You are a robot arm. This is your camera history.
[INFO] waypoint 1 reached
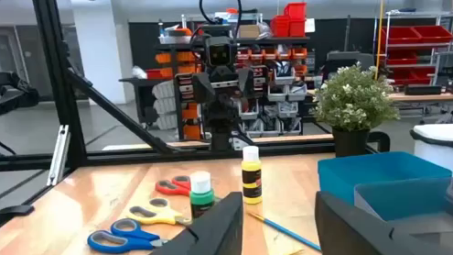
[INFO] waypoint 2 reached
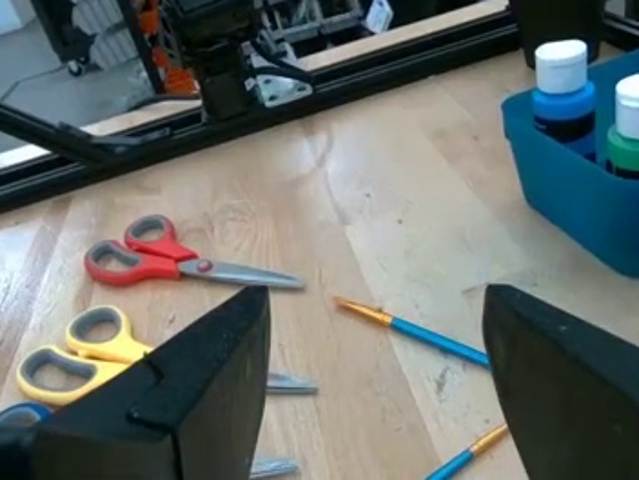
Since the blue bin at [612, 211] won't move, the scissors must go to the right in the image to meet it.
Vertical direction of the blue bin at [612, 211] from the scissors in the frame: up
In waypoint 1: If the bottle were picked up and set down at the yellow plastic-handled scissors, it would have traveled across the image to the left.
